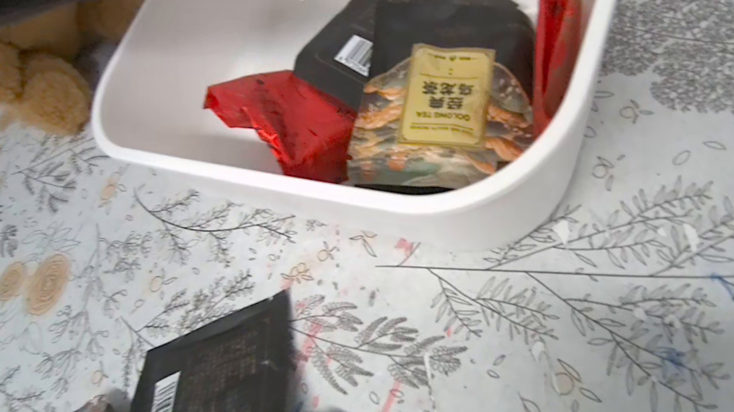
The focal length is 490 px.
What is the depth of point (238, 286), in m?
0.252
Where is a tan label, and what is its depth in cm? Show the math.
Location: (451, 75)
Edges: (406, 91), (488, 101)
Apparent size = sqrt((488 - 406)**2 + (101 - 91)**2) = 83 px
Real size ~ 3.6 cm
Distance = focal length * real size / apparent size = 490 * 3.6 / 83 = 21.3 cm
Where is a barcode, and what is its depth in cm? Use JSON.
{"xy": [161, 409], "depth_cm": 22.7}
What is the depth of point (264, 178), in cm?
18.2
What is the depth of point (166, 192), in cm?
30.4
